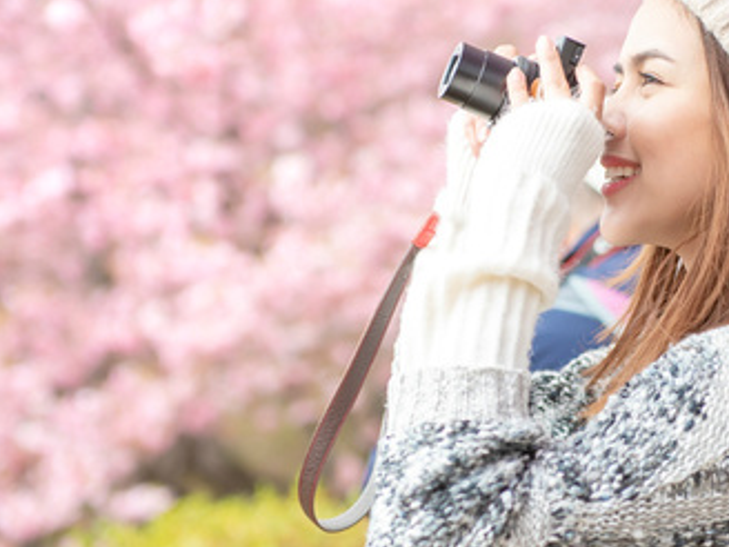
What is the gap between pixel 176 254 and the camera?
6175 millimetres

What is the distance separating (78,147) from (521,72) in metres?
5.11

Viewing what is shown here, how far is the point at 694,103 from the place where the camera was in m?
1.48

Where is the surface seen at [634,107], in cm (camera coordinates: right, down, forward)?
(30, -18, 149)

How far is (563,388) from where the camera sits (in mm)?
1660

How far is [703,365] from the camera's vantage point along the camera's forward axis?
1.26 metres

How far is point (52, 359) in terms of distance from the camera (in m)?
6.49

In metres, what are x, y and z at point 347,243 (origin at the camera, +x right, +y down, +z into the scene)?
(-0.07, -0.13, 6.05)

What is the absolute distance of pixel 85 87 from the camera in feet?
21.9

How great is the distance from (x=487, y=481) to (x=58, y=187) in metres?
5.25

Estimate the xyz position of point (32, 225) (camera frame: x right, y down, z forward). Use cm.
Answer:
(-161, -23, 666)

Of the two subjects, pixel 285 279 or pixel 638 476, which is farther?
pixel 285 279

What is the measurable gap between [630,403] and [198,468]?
20.0 ft

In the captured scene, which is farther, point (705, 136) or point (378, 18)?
point (378, 18)

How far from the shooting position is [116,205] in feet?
20.5

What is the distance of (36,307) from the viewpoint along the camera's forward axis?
650 cm

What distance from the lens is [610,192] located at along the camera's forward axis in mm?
1554

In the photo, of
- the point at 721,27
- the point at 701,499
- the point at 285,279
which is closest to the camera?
the point at 701,499

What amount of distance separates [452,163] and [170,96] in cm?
525

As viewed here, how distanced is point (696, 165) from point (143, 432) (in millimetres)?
4967

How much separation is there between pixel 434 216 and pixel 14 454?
203 inches

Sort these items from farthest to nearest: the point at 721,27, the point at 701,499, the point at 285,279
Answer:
the point at 285,279
the point at 721,27
the point at 701,499

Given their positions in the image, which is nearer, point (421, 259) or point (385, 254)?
point (421, 259)
